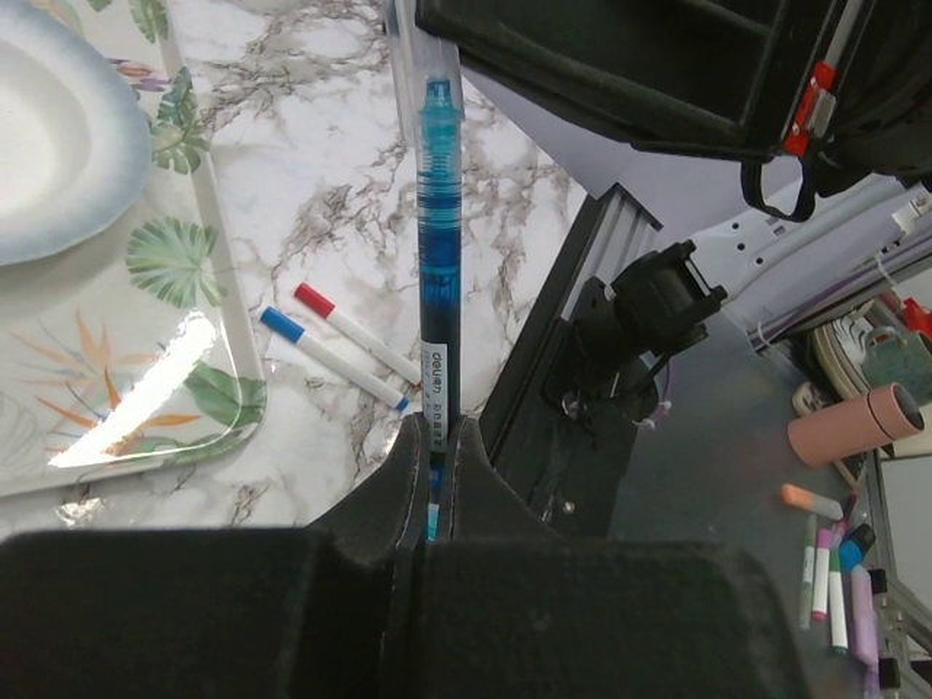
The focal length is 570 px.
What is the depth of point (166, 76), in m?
0.444
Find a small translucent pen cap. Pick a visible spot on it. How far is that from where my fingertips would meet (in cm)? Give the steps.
Where the fingertips would meet: at (445, 428), depth ≈ 14.9 cm
Small translucent pen cap: at (423, 57), depth ≈ 10.7 cm
Forward = object depth − fingertip depth = 10.7 − 14.9 = -4.2 cm
Right of the fingertips ≈ -0.3 cm
Down from the fingertips ≈ -7.5 cm
Straight-line distance = √(forward² + right² + down²) = √((-4.2)² + (-0.3)² + (-7.5)²) = 8.6 cm
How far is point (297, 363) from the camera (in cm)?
40.2
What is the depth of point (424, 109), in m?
0.111
